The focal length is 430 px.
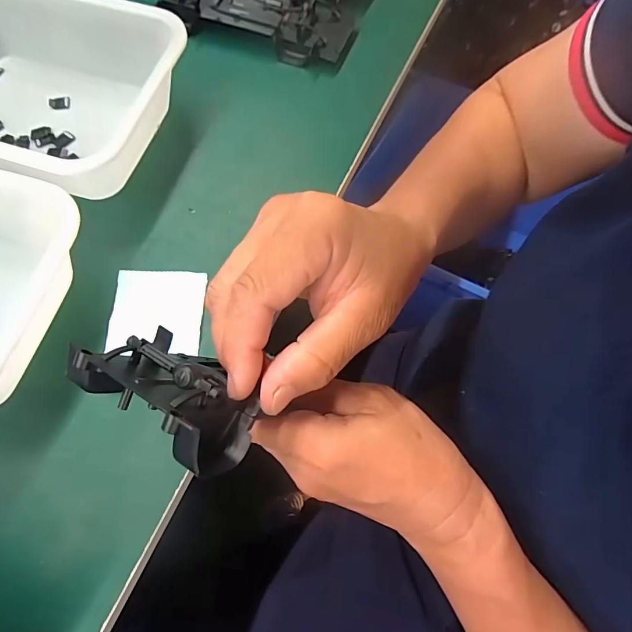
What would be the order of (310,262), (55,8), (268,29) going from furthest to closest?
(268,29)
(55,8)
(310,262)

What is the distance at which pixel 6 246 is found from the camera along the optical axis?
32.9 centimetres

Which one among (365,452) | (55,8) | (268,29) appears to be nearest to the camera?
(365,452)

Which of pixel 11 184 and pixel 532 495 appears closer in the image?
pixel 532 495

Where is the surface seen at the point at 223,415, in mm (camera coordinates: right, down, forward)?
(-40, 43, 176)

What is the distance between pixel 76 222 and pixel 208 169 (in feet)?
0.459

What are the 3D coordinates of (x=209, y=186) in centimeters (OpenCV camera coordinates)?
(-9.6, -11.1, 38.3)

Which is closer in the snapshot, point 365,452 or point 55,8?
point 365,452

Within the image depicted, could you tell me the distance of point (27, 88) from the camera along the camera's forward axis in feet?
1.380

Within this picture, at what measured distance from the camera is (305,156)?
1.366ft

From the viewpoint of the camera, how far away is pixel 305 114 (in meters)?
0.441

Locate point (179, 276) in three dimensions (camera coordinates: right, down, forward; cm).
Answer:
(-11.1, -3.0, 33.8)

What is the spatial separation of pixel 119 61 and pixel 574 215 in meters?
0.401

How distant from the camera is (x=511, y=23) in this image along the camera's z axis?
1.275 m

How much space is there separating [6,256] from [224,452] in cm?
28.6

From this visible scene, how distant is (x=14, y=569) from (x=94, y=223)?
264 mm

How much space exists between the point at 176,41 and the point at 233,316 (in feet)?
0.998

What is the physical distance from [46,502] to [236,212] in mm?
266

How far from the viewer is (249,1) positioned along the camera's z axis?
467 mm

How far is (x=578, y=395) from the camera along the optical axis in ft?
0.784

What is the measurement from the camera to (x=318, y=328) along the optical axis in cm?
18.1

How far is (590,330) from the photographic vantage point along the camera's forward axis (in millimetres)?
241

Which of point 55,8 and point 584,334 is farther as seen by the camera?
point 55,8
